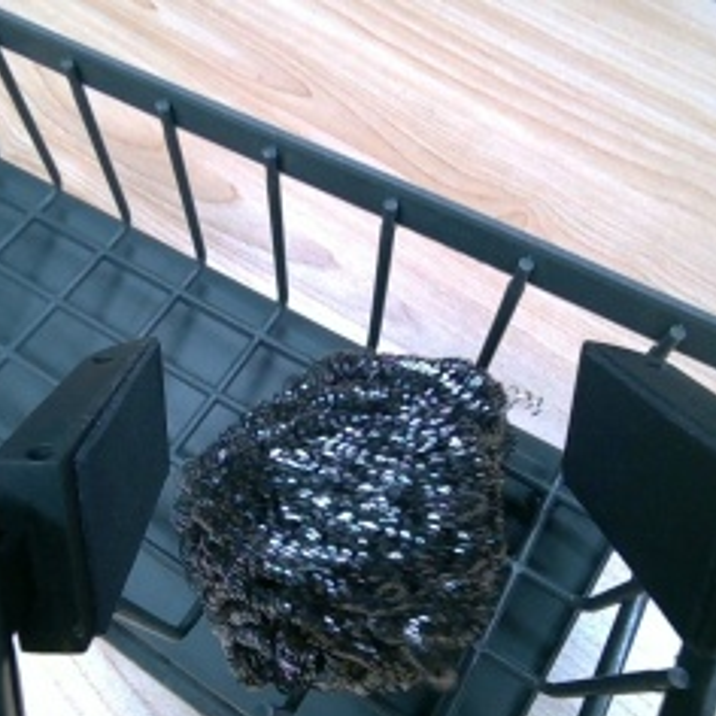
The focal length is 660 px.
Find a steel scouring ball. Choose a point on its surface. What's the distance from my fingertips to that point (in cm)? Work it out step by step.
Where the fingertips would meet: pixel (366, 402), depth ~ 11.2 cm
Steel scouring ball: pixel (341, 508), depth ~ 10.9 cm
Ahead = object depth - fingertip depth = 10.9 - 11.2 = -0.3 cm
Right of the fingertips ~ -0.4 cm
Down from the fingertips ~ 1.7 cm
Total distance = sqrt(ahead**2 + right**2 + down**2) = sqrt((-0.3)**2 + (-0.4)**2 + 1.7**2) = 1.8 cm
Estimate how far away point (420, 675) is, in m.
0.11
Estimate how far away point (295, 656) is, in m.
0.11
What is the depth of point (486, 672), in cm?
15.2
